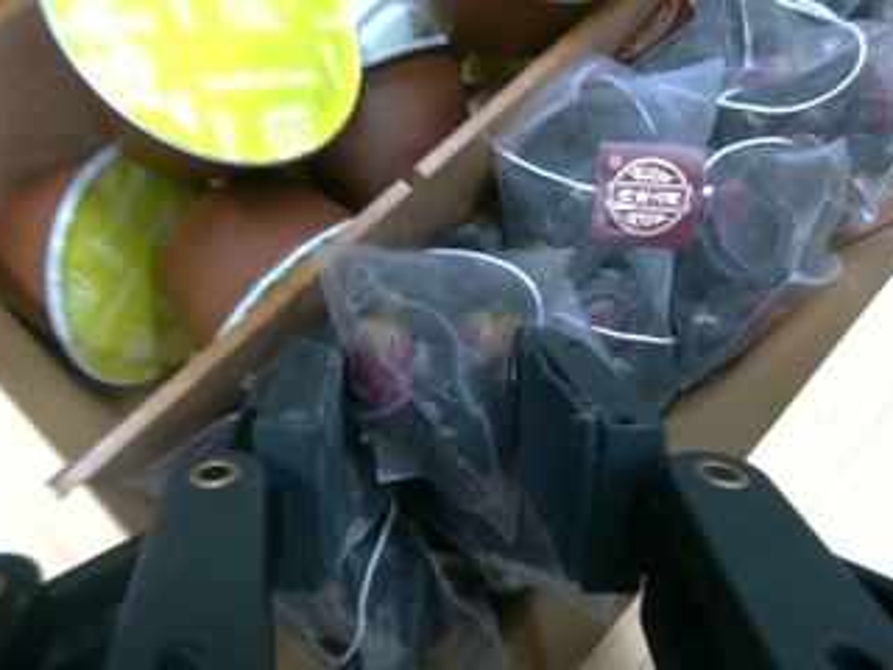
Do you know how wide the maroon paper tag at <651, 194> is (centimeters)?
2.1 cm
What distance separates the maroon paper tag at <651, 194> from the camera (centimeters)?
11.8 cm
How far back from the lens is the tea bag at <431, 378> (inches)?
3.4 in
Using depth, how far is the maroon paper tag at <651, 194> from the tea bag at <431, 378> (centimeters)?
6.5 cm
